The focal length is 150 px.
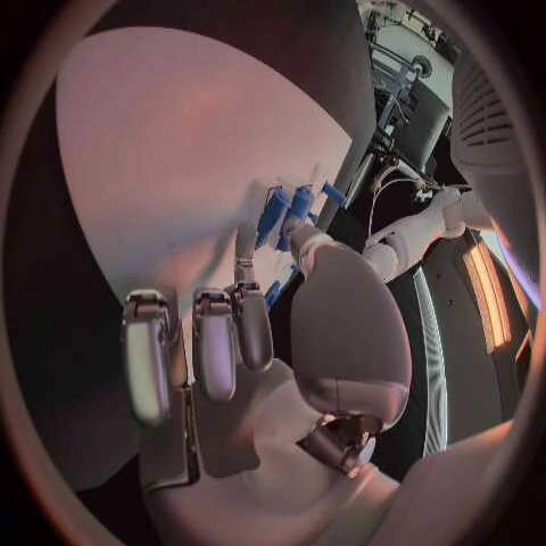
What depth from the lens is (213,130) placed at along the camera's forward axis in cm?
6.6

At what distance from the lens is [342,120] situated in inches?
6.73

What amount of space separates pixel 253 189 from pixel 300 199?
0.156 feet

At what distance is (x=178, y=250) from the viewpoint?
9.0 cm

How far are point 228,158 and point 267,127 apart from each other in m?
0.037

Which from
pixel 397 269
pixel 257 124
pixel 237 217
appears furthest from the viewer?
pixel 397 269

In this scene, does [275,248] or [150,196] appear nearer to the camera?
[150,196]

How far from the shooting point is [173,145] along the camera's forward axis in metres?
0.054

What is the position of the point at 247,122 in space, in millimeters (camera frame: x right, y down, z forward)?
(-14, -75, 78)

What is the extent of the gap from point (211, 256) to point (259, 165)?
71 millimetres

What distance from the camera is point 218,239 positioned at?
4.66 inches

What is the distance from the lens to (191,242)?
97 millimetres

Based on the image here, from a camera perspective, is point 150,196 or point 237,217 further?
point 237,217

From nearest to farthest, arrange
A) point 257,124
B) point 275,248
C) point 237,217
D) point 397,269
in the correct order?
point 257,124, point 237,217, point 275,248, point 397,269

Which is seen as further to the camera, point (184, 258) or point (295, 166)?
point (295, 166)

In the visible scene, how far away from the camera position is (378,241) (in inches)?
14.05

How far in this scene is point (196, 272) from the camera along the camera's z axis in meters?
0.116

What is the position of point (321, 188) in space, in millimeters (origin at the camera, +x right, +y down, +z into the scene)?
(88, -115, 240)

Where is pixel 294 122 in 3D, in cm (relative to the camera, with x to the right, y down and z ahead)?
(2.1, -10.3, 10.7)

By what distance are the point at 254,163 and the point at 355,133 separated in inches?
12.01

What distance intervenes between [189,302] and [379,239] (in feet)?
1.461

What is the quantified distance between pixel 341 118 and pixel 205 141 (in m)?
0.212

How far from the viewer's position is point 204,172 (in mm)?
76
